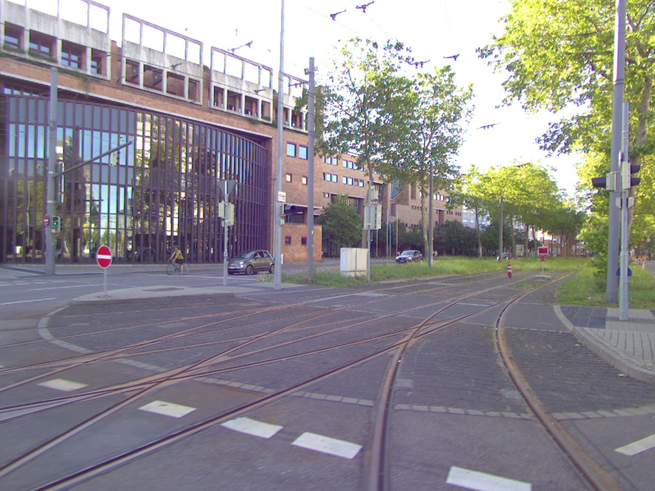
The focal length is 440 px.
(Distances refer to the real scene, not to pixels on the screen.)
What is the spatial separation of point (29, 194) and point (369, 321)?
31301 millimetres

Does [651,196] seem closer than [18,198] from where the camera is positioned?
No

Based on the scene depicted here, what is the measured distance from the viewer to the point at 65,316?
8.28 m

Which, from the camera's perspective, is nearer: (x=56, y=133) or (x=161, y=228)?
(x=56, y=133)

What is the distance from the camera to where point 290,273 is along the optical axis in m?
19.0

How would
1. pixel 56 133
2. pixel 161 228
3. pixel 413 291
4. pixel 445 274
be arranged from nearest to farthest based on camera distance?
pixel 413 291 → pixel 445 274 → pixel 56 133 → pixel 161 228

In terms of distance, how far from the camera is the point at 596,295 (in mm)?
12591

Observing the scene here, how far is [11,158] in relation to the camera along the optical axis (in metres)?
29.6

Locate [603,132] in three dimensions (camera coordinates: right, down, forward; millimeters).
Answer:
(7767, -3048, 13086)

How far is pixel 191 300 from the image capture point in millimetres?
10758

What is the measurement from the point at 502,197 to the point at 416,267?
35181 mm

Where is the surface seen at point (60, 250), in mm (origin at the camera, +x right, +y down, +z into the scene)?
(-19306, 373, 30694)

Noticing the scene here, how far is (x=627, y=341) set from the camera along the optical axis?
6205 mm

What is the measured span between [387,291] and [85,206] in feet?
87.8

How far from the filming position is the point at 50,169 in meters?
24.5

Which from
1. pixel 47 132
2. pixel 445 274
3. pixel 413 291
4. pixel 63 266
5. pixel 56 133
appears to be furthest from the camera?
pixel 56 133

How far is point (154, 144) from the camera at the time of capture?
34151 millimetres

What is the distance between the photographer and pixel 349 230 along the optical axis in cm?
6521

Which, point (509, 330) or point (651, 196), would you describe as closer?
point (509, 330)

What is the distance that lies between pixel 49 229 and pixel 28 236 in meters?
7.41

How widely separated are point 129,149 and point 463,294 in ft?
94.3

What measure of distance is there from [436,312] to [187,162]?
31.3 m

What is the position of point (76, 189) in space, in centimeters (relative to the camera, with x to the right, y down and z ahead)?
(-1830, -391, 3099)
